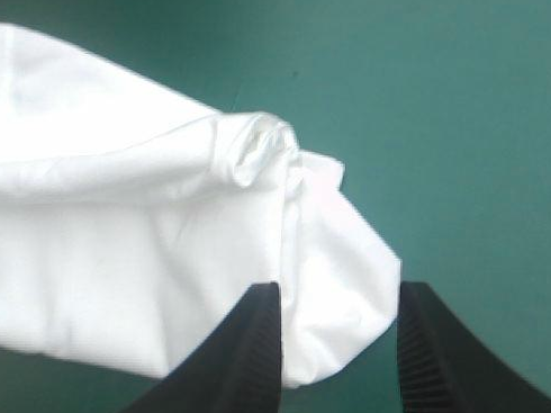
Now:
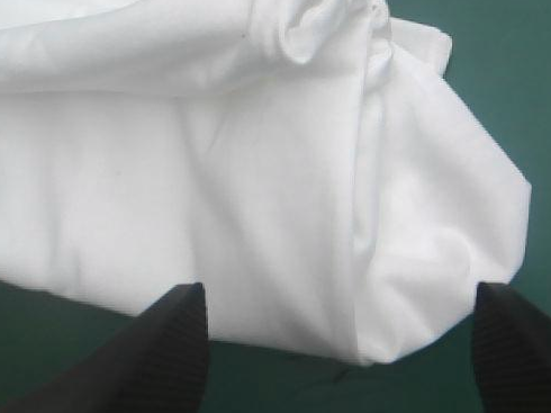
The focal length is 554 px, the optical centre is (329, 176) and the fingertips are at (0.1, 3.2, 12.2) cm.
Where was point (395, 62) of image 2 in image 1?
[305, 181]
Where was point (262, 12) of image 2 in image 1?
[219, 156]
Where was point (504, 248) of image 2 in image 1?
[384, 303]
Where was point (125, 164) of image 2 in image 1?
[109, 253]
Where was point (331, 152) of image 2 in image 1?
[264, 241]
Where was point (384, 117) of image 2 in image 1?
[299, 217]
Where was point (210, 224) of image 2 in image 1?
[176, 295]
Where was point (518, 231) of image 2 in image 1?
[394, 291]
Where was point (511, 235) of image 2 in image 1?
[389, 294]
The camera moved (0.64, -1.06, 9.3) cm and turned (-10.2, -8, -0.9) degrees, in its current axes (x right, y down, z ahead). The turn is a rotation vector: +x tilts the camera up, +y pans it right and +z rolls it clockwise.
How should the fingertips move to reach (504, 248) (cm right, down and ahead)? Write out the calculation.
In image 1: (384, 303)
Lens distortion: small
Corrected for the turn = (384, 303) rotated by (10.2, 8, 0.9) degrees = (460, 205)
Disparity in x = 460 - 504 = -44 px
Pixels from centre = 460 - 329 = 131 px
Depth = (focal length * move right - pixels from centre * move ahead) / disparity = (554 * 0.64 - 131 * 9.3) / (-44) = (354.56 - 1218.3) / (-44) = -863.74 / (-44) = 19.6 cm
Right of the camera = (x - centre x) * depth / focal length = (504 - 329) * 19.6 / 554 = 6.2 cm
Down from the camera = (y - centre y) * depth / focal length = (248 - 176) * 19.6 / 554 = 2.5 cm
From the fingertips = (right, down, depth) - fingertips = (6.2, 2.5, 19.6) - (0.1, 3.2, 12.2) = (6.1, -0.7, 7.4) cm
Between the fingers? no
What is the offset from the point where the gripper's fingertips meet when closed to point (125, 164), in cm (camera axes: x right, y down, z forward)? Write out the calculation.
In image 1: (109, 253)
Lens distortion: small
Corrected for the turn = (109, 253) rotated by (10.2, 8, 0.9) degrees = (196, 150)
Disparity in x = 196 - 125 = 71 px
Pixels from centre = 196 - 329 = -133 px
Depth = (focal length * move right - pixels from centre * move ahead) / disparity = (554 * 0.64 - (-133) * 9.3) / 71 = (354.56 - (-1236.9)) / 71 = 1591.46 / 71 = 22.4 cm
Right of the camera = (x - centre x) * depth / focal length = (125 - 329) * 22.4 / 554 = -8.2 cm
Down from the camera = (y - centre y) * depth / focal length = (164 - 176) * 22.4 / 554 = -0.5 cm
From the fingertips = (right, down, depth) - fingertips = (-8.2, -0.5, 22.4) - (0.1, 3.2, 12.2) = (-8.3, -3.7, 10.2) cm
Between the fingers? no
